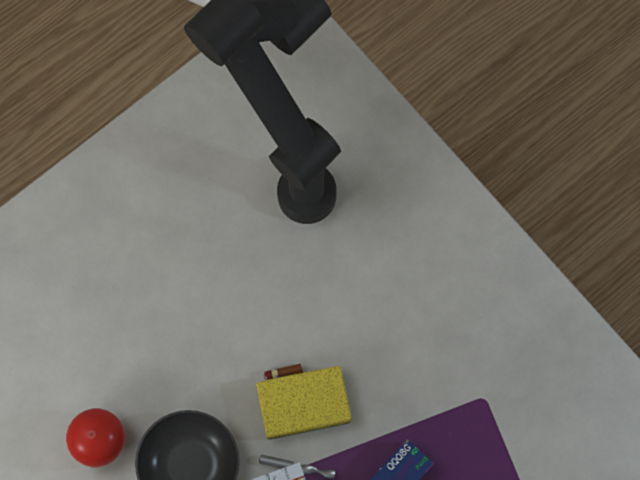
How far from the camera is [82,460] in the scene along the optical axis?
184.5 cm

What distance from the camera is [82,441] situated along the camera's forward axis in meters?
1.835

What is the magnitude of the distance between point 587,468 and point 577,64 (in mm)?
1063

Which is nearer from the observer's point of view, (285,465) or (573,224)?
(285,465)

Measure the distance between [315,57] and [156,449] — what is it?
581 mm

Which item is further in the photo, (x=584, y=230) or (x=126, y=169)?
(x=584, y=230)

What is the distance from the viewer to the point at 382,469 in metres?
1.853

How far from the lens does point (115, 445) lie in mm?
1846

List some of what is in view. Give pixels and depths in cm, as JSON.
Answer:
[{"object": "battery", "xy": [283, 371], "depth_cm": 191.0}]

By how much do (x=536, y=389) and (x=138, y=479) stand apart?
1.738 feet

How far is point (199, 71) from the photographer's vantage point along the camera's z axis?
2.027m

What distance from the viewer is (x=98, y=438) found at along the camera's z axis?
6.022 ft

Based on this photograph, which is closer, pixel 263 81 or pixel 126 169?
pixel 263 81

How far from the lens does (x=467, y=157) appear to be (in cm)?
269.6

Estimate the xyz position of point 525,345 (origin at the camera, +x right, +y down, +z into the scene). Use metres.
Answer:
(0.272, 0.140, 1.931)

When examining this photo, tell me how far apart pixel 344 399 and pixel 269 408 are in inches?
3.83

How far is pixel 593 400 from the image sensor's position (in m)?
1.913

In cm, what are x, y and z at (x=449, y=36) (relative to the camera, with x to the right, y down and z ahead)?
(24.4, -38.4, 275.4)
